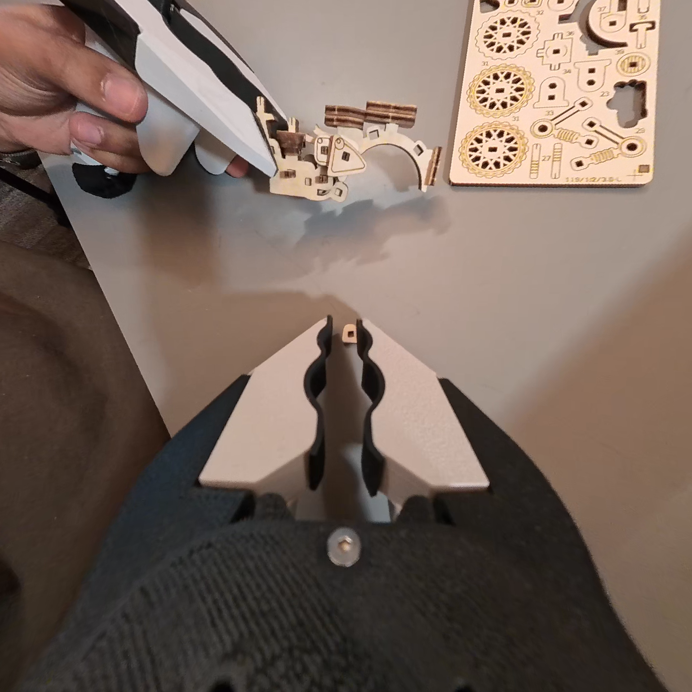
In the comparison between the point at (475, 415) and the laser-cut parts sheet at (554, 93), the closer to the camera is the point at (475, 415).
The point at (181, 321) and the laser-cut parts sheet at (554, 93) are 24.6 cm apart.
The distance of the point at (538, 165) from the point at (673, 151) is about 5.8 cm.
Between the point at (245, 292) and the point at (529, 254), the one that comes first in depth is the point at (529, 254).
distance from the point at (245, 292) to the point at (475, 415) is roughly 14.6 cm
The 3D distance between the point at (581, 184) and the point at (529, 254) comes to 4.2 cm.
